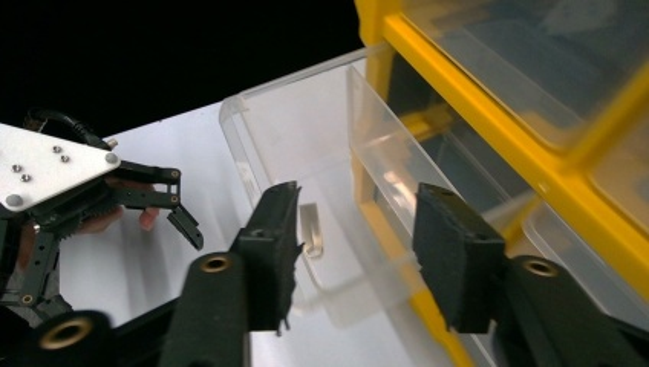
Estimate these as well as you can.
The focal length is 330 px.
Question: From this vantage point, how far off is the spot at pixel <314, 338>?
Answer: Its depth is about 291 millimeters.

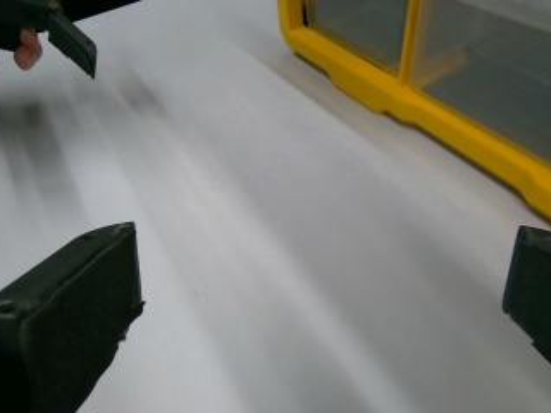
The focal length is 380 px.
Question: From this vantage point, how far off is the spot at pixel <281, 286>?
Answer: Its depth is about 191 millimeters.

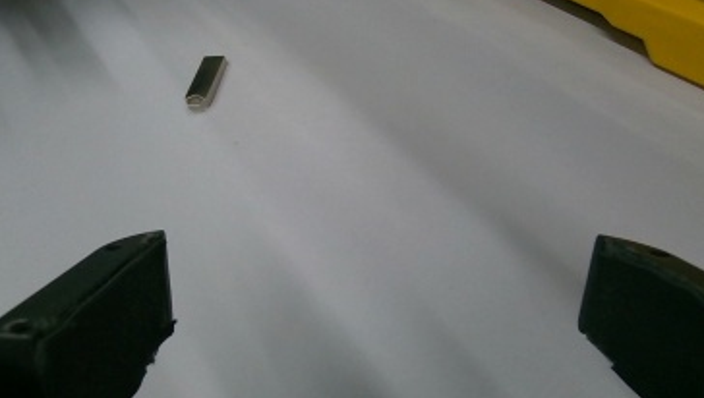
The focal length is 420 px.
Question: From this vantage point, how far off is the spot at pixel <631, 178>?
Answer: Its depth is about 165 millimeters.

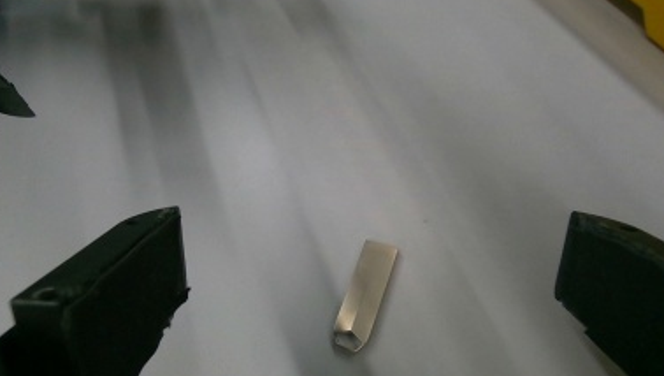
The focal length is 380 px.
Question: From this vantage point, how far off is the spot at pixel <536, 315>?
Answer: Its depth is about 125 millimeters.

